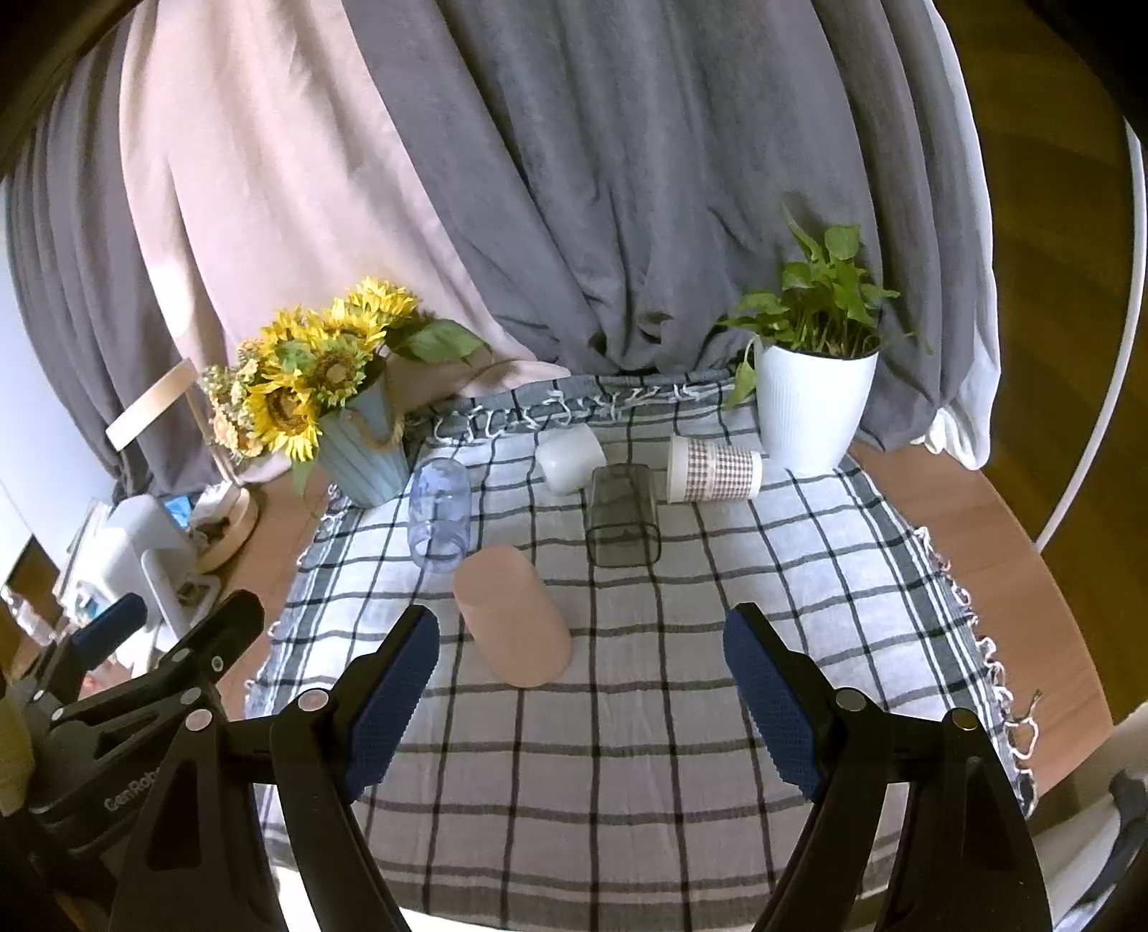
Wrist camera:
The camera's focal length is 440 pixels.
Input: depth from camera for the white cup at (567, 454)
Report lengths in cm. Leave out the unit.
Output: 46.9
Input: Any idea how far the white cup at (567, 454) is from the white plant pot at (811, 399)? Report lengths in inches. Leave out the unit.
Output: 10.2
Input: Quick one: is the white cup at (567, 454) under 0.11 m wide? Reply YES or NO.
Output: YES
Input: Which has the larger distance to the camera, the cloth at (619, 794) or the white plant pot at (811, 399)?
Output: white plant pot
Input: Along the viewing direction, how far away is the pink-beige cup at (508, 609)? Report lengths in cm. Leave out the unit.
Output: 27.8
